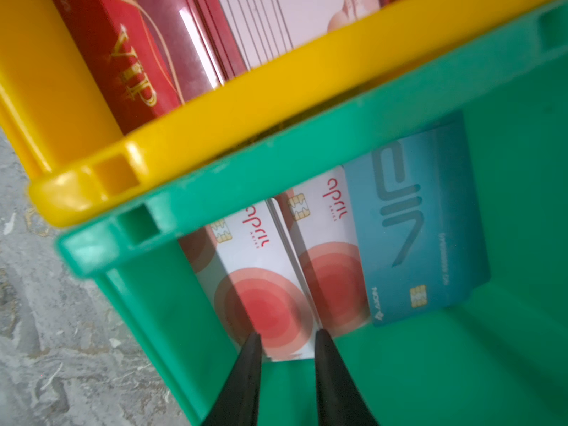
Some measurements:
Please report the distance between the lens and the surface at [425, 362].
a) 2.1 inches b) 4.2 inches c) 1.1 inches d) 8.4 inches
b
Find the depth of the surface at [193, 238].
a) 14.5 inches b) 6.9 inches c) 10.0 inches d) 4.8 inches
d
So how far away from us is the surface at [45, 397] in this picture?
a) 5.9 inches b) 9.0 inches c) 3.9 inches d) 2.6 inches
a
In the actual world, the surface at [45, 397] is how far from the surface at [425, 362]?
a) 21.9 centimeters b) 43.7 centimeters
a
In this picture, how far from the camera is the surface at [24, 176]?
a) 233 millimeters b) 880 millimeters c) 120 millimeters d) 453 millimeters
c
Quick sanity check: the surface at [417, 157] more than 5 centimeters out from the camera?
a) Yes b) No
a
